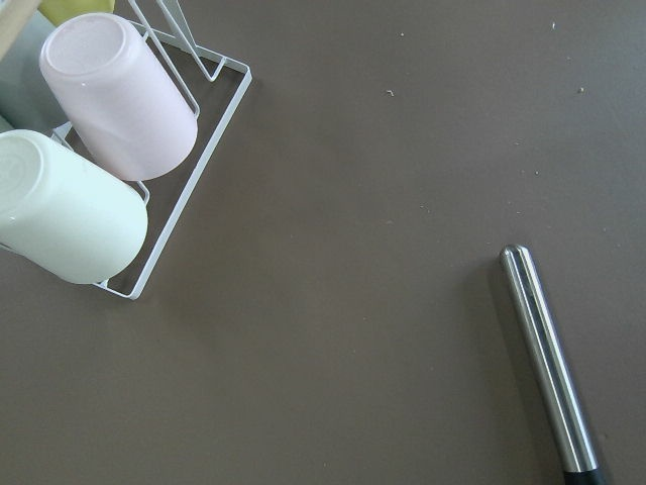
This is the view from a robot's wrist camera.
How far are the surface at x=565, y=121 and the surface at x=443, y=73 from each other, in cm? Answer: 11.8cm.
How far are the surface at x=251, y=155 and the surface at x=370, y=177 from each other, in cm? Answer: 10.7cm.
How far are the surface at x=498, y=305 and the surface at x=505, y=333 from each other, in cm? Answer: 2.3cm.
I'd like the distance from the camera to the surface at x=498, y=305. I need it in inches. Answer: 15.1in.
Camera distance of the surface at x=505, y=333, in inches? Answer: 14.9in.
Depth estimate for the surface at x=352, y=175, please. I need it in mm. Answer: 411mm.
